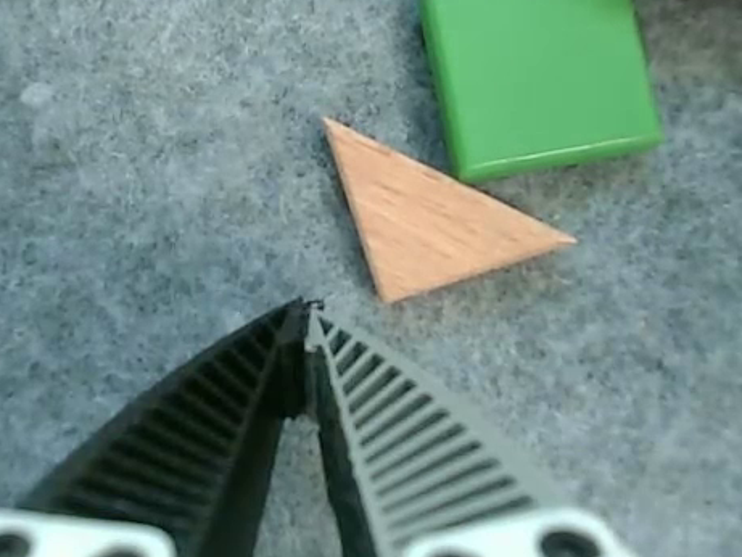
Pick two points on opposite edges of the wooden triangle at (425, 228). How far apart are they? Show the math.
Physical size ≈ 2.4 cm
Edges: (389, 302), (450, 177)
Size in pixels = √((450 - 389)² + (302 - 177)²) = 139 px
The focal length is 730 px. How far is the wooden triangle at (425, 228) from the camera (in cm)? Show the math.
Depth = focal length · physical size / size in pixels = 730 · 2.4 / 139 = 12.6 cm
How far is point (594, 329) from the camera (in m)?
0.131
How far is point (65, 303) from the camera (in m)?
0.137
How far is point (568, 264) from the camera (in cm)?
13.2
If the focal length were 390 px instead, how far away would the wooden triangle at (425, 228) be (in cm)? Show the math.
Depth = focal length · physical size / size in pixels = 390 · 2.4 / 139 = 6.7 cm
